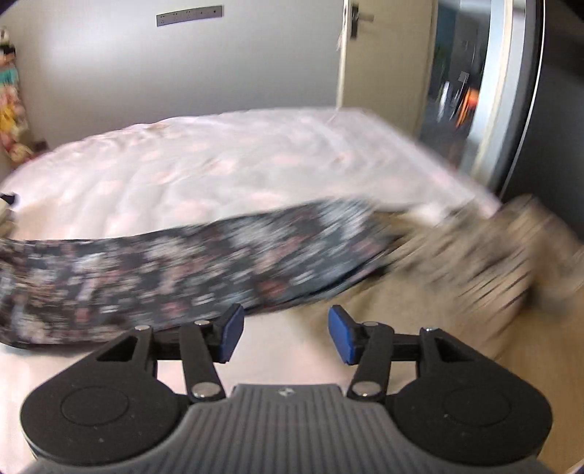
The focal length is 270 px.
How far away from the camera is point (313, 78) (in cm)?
153.1

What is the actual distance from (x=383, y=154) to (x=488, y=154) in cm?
111.6

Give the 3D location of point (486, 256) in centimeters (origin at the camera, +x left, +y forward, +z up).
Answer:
(-21.0, 23.5, -1.1)

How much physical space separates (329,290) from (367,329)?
0.24 metres

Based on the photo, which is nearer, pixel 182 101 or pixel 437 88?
pixel 182 101

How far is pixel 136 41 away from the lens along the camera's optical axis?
1.15 m

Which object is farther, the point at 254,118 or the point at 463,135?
the point at 463,135

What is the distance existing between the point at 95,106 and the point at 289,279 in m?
1.91

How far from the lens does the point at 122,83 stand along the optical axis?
1303 mm

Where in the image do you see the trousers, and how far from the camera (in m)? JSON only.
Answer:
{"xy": [190, 269], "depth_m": 0.379}

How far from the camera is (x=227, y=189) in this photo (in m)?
0.54

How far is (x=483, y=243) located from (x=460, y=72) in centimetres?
457.4

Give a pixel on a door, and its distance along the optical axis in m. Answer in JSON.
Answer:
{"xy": [383, 54], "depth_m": 1.387}

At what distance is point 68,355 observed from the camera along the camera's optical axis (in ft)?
0.84

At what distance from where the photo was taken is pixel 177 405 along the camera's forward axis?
0.160 feet

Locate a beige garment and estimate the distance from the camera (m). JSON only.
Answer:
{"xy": [492, 256], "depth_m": 0.231}

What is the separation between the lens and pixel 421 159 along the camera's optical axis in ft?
2.30

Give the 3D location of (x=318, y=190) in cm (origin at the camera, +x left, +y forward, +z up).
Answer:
(-5.9, 54.1, 11.1)

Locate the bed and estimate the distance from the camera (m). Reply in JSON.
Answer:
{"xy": [254, 160], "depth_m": 0.636}

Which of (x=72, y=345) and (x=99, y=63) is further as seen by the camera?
(x=99, y=63)

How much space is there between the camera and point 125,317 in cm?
31.3
